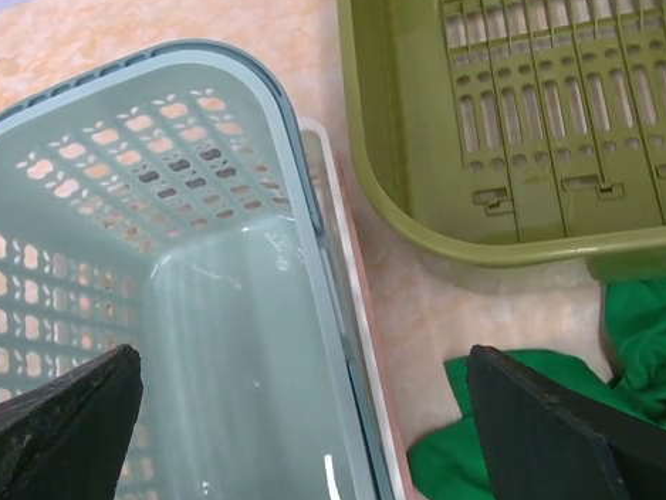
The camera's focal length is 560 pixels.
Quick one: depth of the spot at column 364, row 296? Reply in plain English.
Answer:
13.2 inches, roughly.
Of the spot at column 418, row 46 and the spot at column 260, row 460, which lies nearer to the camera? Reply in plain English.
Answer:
The spot at column 260, row 460, by the look of it.
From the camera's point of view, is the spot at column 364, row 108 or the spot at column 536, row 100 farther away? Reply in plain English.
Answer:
The spot at column 536, row 100 is the more distant one.
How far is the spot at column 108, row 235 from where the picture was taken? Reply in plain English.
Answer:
15.2 inches or so.
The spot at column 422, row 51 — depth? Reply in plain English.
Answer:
Estimated at 18.7 inches.
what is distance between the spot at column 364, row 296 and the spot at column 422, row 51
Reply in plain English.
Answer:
9.6 inches
